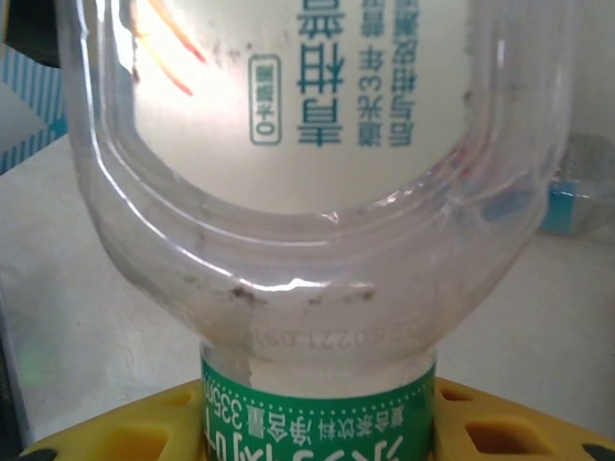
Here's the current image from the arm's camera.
- Pixel (25, 293) vs pixel (183, 362): is the first one farther from the camera?
= yes
- Pixel (109, 340) vs pixel (515, 374): is the first one farther from the camera?
= yes
- Pixel (546, 220) vs pixel (9, 183): is the first one farther from the camera?
= no
- Depth reading at pixel (56, 149) in inches? A rough figure will do. Number only.
= 19
- Pixel (183, 362) is how far from pixel (25, 293) in inches? A rough figure will do. Number only.
= 7
- Determine the distance from pixel (109, 340) to pixel (515, 374). Answer in inches. A rough figure will do. Number only.
= 11
- distance from pixel (546, 220) to pixel (9, 183) in inches? A rough figure will do. Number only.
= 21
